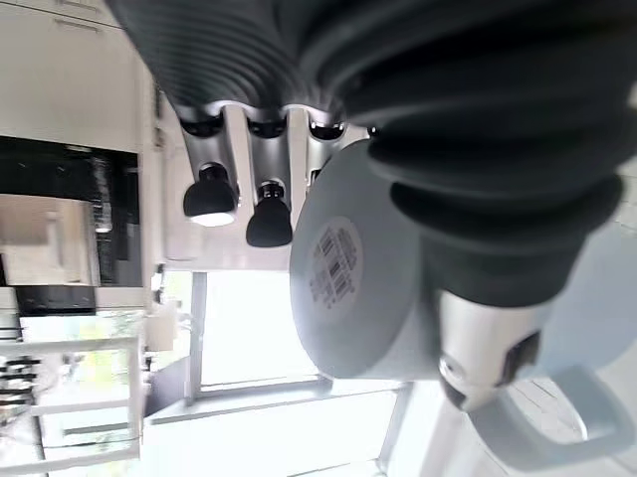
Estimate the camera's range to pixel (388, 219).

8.3cm.

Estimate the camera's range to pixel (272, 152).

12.7cm.

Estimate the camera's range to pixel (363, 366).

8.7cm.

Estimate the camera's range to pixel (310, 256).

11.5cm.

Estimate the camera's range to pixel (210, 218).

12.5cm.

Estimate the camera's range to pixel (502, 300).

6.6cm.

